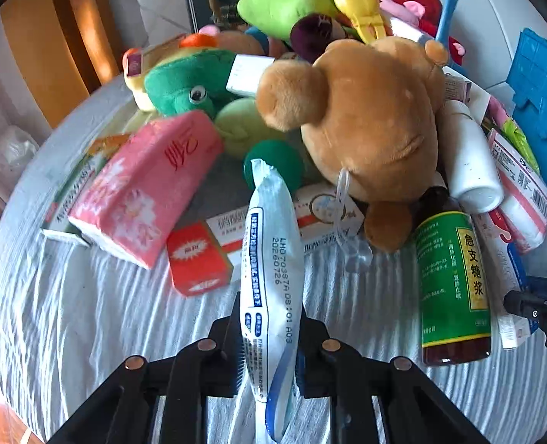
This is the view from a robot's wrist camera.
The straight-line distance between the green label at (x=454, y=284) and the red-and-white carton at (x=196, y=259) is 6.5 in.
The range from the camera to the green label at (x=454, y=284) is 4.4 in.
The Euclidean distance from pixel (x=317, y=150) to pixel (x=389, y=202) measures 2.4 in.
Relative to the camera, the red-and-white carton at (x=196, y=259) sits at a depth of 5.7 in.
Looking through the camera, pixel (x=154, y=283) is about 5.7 in away.
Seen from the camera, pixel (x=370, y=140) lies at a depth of 4.6 in.
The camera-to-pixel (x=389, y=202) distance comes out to 5.9 in.
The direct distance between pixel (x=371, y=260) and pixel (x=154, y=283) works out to 5.9 in.
